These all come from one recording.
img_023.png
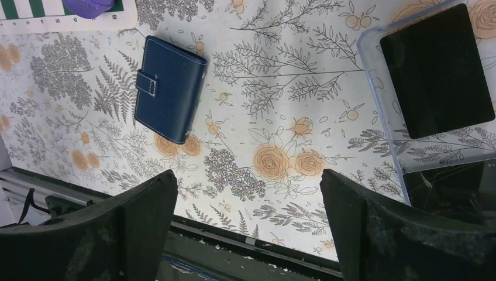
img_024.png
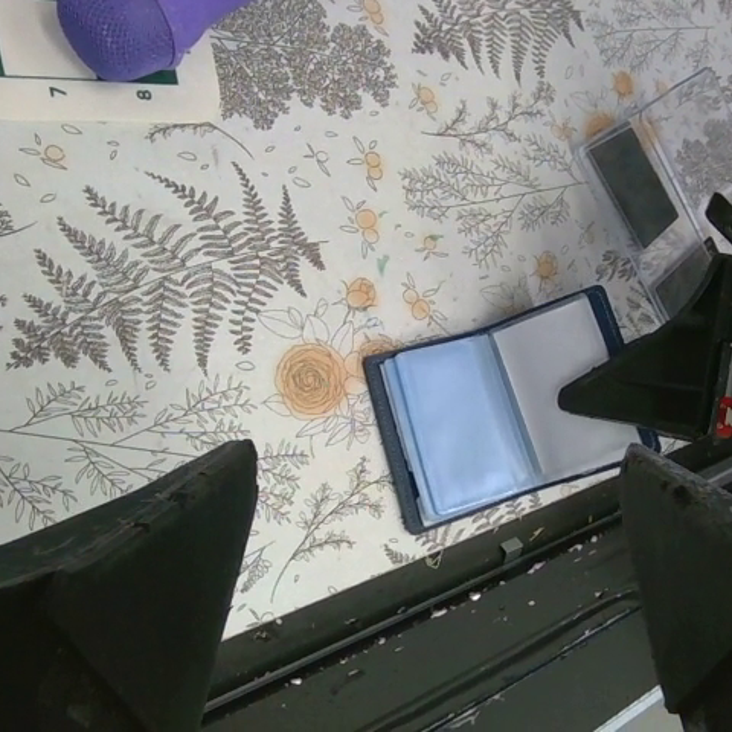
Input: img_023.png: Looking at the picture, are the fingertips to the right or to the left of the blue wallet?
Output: right
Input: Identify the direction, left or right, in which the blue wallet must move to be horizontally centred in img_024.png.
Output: left
